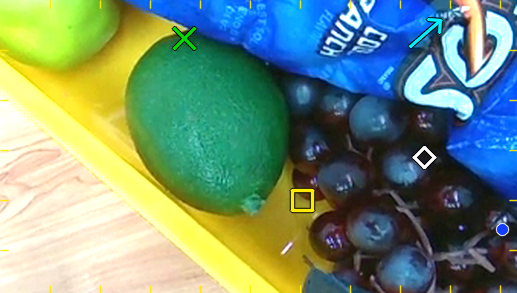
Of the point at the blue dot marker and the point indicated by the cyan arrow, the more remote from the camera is the point at the blue dot marker.
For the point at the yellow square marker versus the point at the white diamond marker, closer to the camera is the point at the white diamond marker.
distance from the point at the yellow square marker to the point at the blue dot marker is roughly 82 mm
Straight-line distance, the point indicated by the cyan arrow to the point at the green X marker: 102 mm.
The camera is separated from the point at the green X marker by 275 mm.
